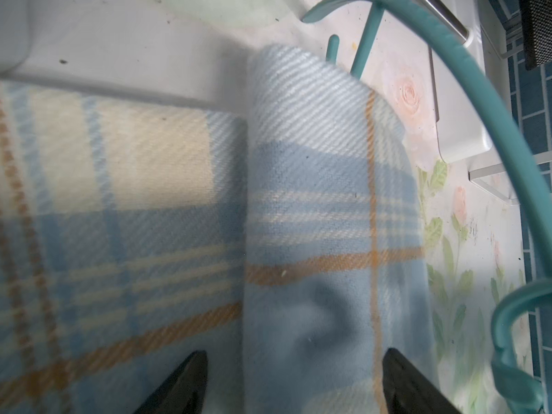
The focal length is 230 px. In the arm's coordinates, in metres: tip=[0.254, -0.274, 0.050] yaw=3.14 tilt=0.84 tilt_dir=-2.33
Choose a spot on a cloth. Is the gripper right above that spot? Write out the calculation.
Cloth: pixel (167, 235)
Spot straight below the gripper: (269, 336)
Error right in the image ≈ -0.045 m
Error up in the image ≈ 0.045 m
Image right, in the arm's axes = (cos(yaw), sin(yaw)) = (cos(3.14), sin(3.14)) = (-1.000, 0.002)
Image up, in the arm's axes = (-sin(yaw), cos(yaw)) = (-0.002, -1.000)
Move = error right × image right + error up × image up = -0.045 × (-1.000, 0.002) + 0.045 × (-0.002, -1.000) = (0.045, -0.045) m
Goal = tip + move = (0.254, -0.274) + (0.045, -0.045) = (0.299, -0.319) m
Length of the move = √(0.045² + (-0.045)²) = 0.064 m
Lined up (within 0.02 m)? 0.064 ≥ 0.02, so no
